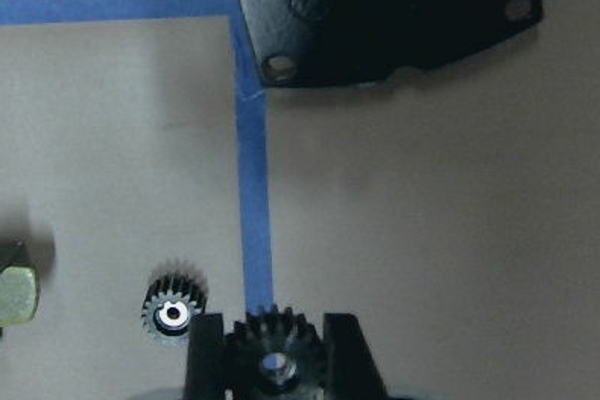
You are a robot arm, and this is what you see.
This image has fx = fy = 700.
Break down the path from the hand to the gear at (277, 353) into its three gripper-frame parts. No need to be exact.
Answer: right 0 cm, up 1 cm, back 1 cm
